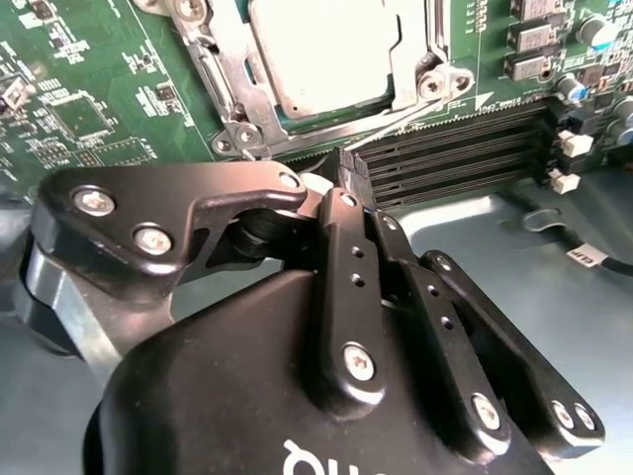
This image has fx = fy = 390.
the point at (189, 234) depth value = 7.9 centimetres
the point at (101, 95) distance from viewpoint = 14.0 centimetres
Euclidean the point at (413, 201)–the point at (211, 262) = 11.3 centimetres
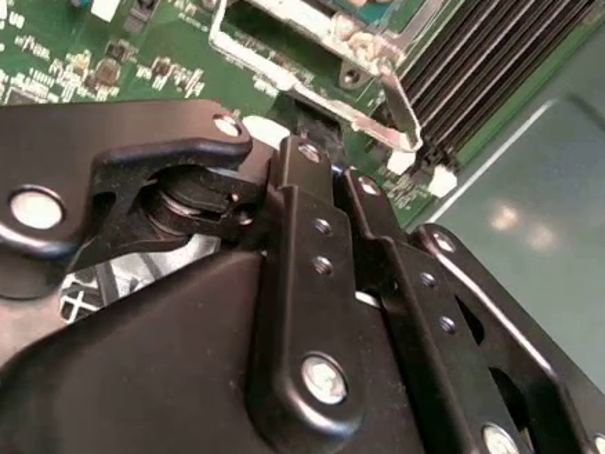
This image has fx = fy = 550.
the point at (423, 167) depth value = 20.8 centimetres
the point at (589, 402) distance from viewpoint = 10.3 centimetres
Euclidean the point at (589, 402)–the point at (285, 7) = 14.2 centimetres
